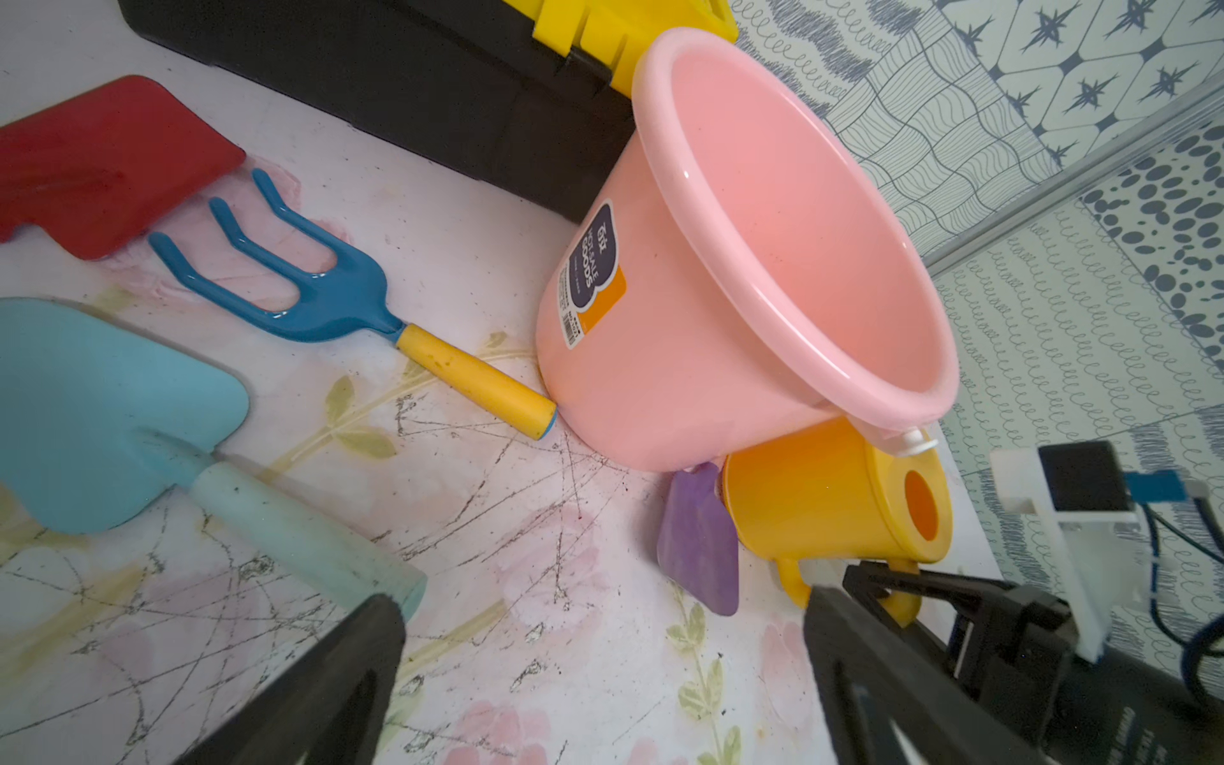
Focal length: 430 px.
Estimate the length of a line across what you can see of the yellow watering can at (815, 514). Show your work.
True size ≈ 14.8 cm
Edge pixels: (740, 540), (943, 472)
Size in the image = √((943 - 740)² + (540 - 472)²) = 214 px
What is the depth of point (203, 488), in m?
0.18
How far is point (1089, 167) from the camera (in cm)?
62.6
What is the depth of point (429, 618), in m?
0.21
